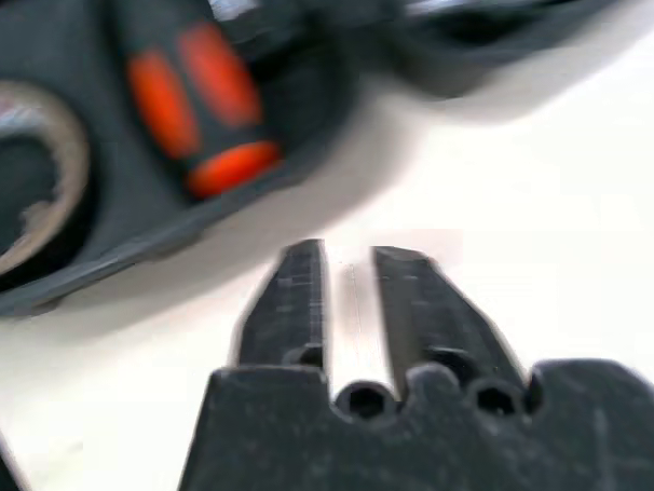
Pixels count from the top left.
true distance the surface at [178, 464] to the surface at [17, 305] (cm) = 6
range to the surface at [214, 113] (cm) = 11
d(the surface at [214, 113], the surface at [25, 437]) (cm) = 11
